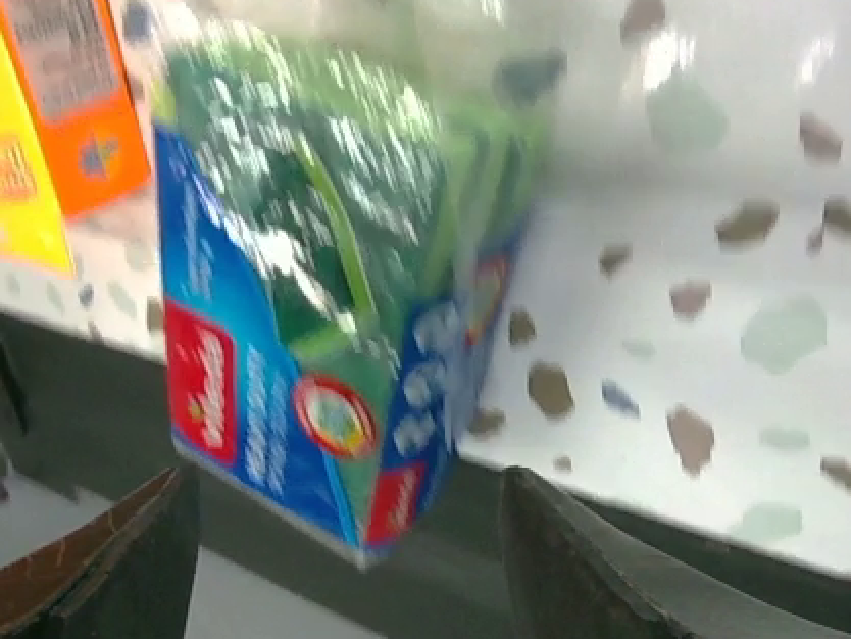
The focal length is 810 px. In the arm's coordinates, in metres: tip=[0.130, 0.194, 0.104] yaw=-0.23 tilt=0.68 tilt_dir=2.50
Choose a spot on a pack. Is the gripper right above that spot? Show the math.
Pack: pixel (319, 297)
Spot straight below the gripper: (569, 285)
Offset right in the picture ≈ -0.034 m
Offset up in the picture ≈ 0.013 m
Picture right, in the arm's axes = (cos(yaw), sin(yaw)) = (cos(-0.23), sin(-0.23)) = (0.974, -0.228)
Picture up, in the arm's axes = (-sin(yaw), cos(yaw)) = (0.228, 0.974)
Move = offset right × picture right + offset up × picture up = -0.034 × (0.974, -0.228) + 0.013 × (0.228, 0.974) = (-0.030, 0.020) m
Target = tip + move = (0.130, 0.194) + (-0.030, 0.020) = (0.100, 0.214) m
Distance to move = √((-0.030)² + 0.020²) = 0.036 m
Lined up (within 0.02 m)? 0.036 ≥ 0.02, so no
